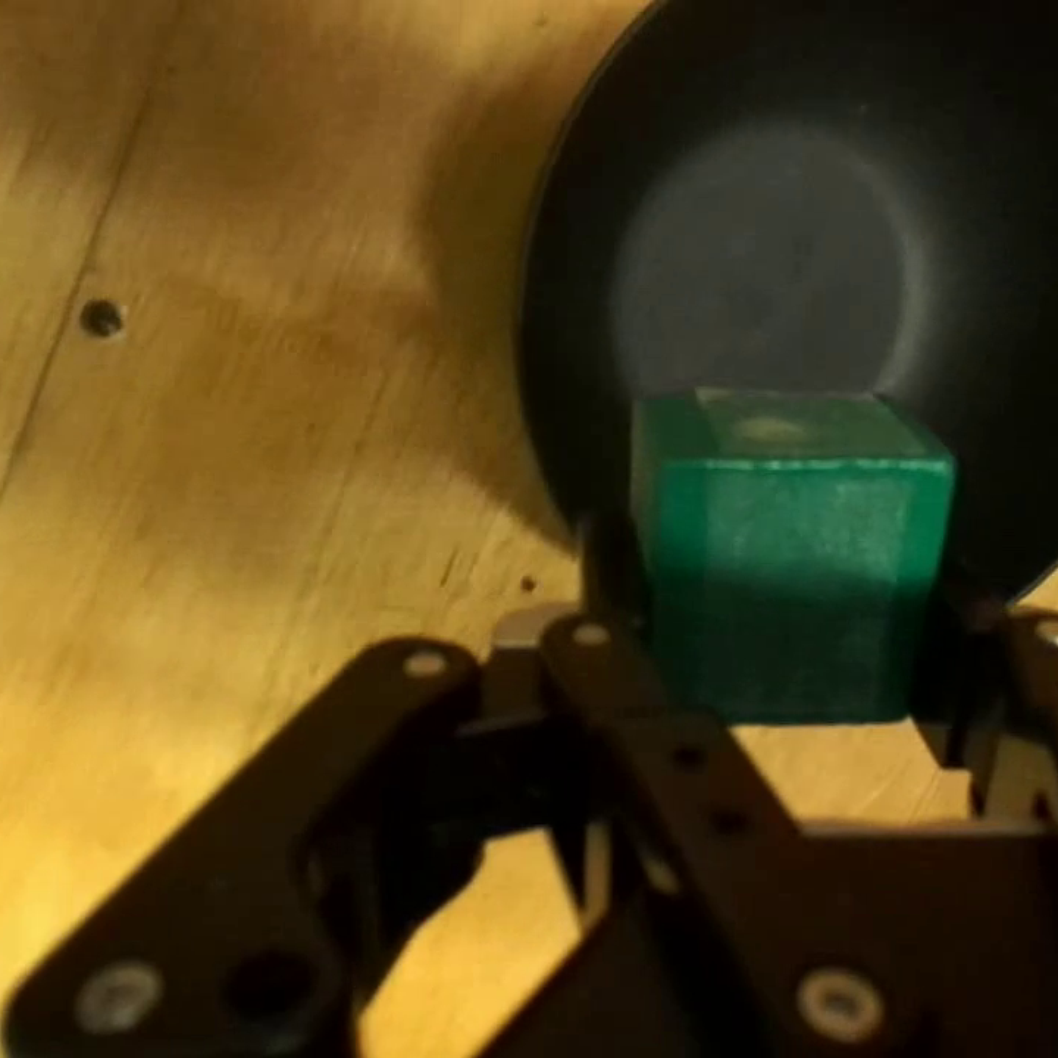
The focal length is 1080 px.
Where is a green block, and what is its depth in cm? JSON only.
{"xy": [801, 545], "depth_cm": 14.2}
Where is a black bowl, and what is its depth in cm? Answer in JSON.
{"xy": [1036, 296], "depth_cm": 30.0}
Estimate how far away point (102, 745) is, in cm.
30.0
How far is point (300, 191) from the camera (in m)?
0.278
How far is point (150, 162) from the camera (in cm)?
26.8
